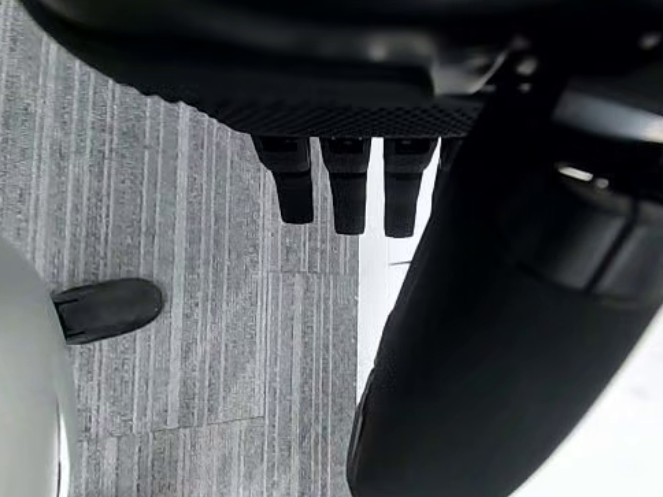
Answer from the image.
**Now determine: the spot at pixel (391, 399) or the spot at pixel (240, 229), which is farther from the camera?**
spot at pixel (240, 229)

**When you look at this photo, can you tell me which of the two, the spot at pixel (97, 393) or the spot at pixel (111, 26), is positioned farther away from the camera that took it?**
spot at pixel (97, 393)

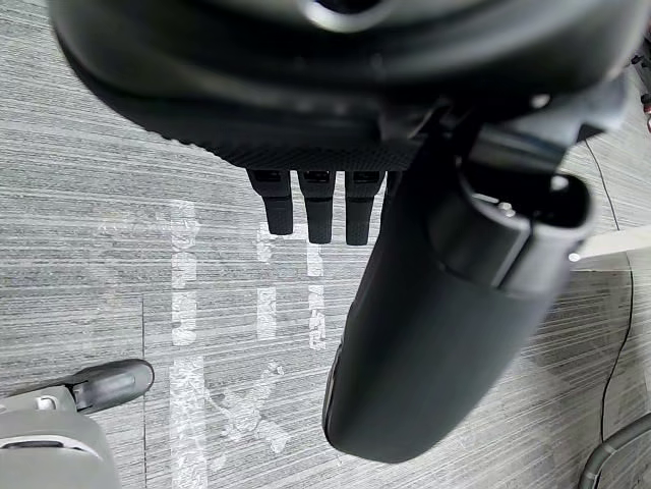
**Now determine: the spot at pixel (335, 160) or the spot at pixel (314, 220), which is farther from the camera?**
spot at pixel (314, 220)

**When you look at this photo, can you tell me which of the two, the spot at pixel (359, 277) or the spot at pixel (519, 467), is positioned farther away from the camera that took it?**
spot at pixel (519, 467)

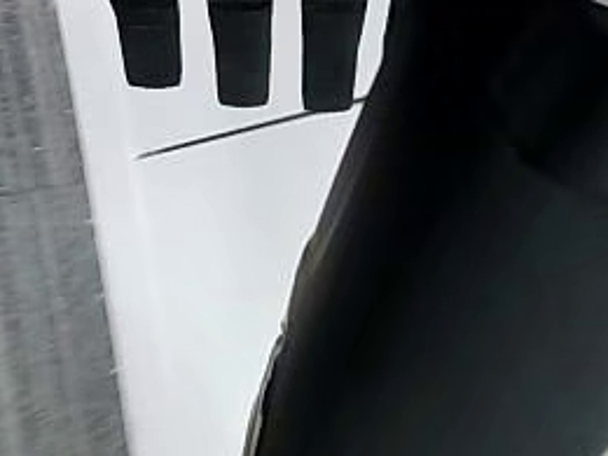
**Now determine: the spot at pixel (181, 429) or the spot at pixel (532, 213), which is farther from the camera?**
spot at pixel (181, 429)

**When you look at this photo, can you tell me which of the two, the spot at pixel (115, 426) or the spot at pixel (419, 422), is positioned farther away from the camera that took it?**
spot at pixel (115, 426)

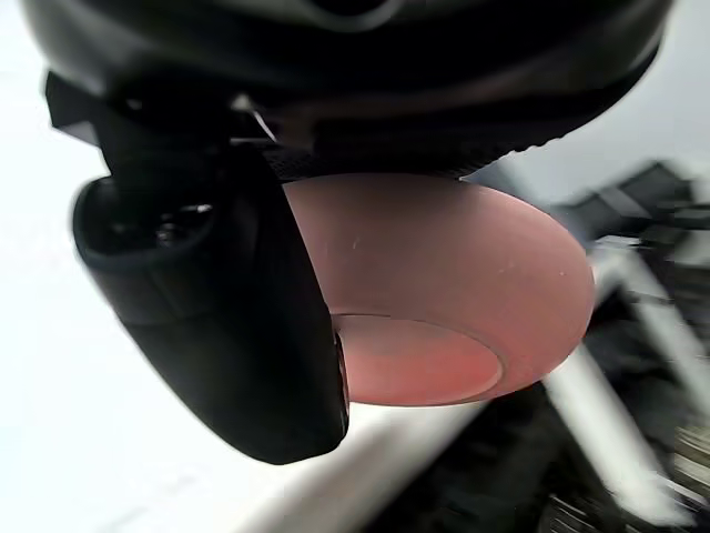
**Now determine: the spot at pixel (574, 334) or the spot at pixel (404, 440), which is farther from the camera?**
spot at pixel (404, 440)

